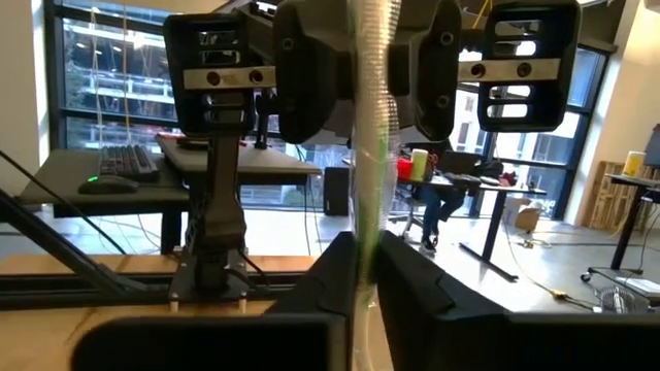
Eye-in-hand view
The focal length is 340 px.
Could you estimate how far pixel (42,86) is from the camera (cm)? 270.7 centimeters.
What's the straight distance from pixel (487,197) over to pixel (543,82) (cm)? 441.8 centimeters.
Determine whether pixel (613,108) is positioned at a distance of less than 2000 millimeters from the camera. No.
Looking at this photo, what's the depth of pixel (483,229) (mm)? 4030 millimeters.
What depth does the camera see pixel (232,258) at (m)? 0.611 meters.
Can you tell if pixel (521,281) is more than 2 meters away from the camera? Yes.
